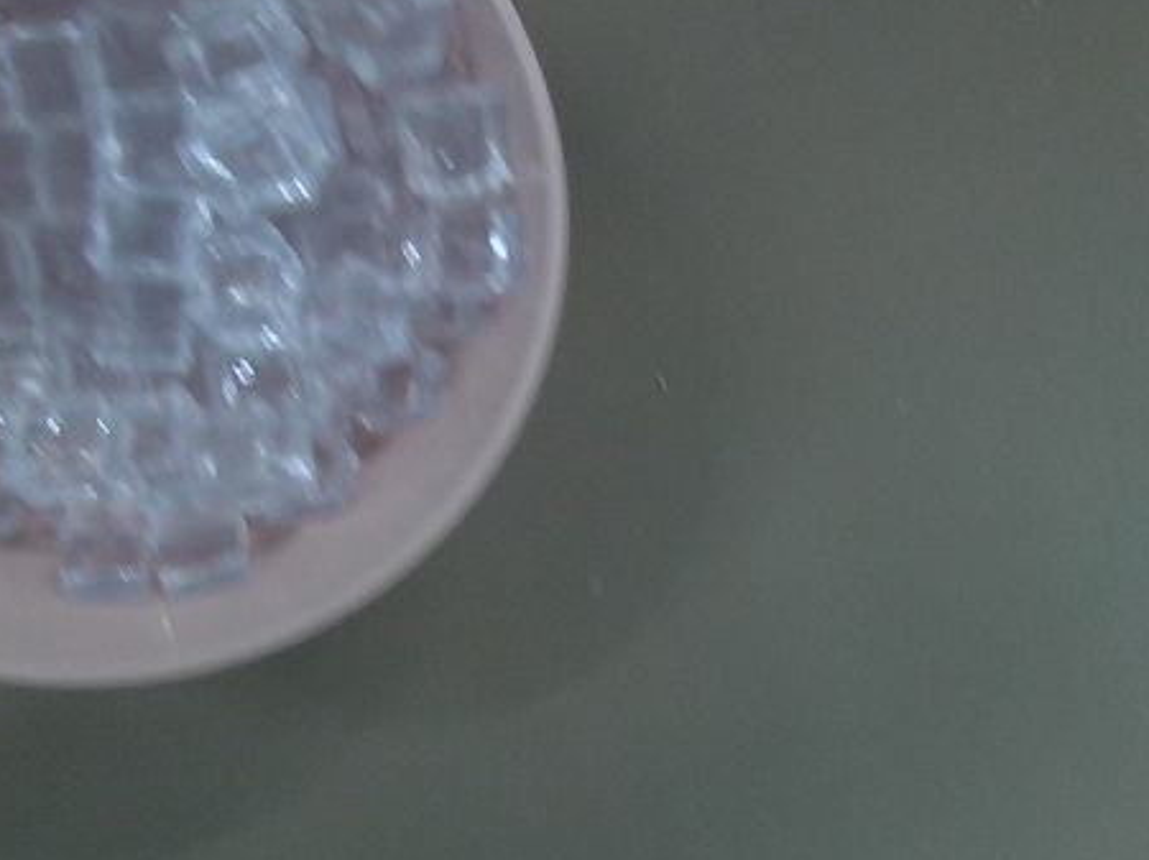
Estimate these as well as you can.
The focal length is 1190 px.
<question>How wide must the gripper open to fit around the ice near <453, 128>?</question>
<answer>~25 mm</answer>
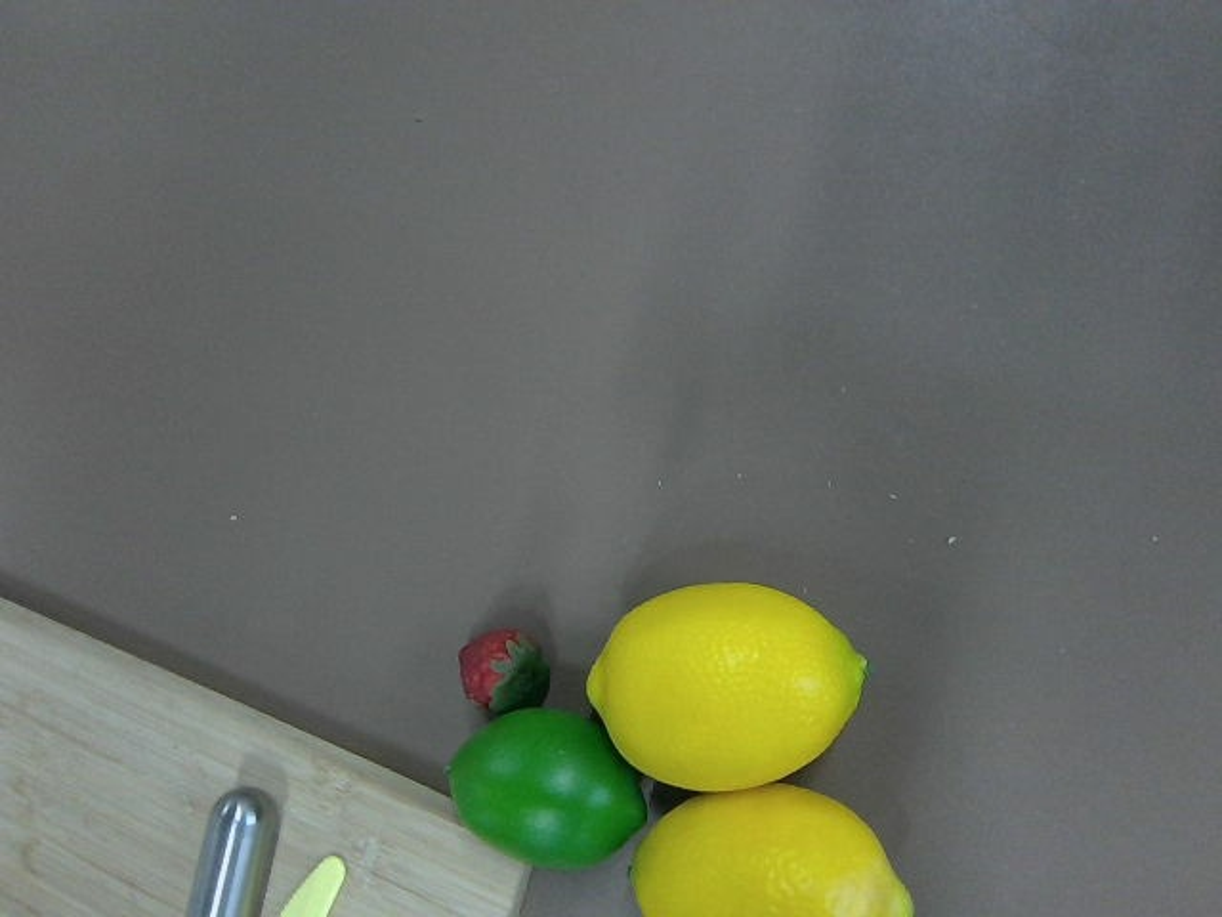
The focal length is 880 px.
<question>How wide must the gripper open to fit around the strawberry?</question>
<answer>~31 mm</answer>
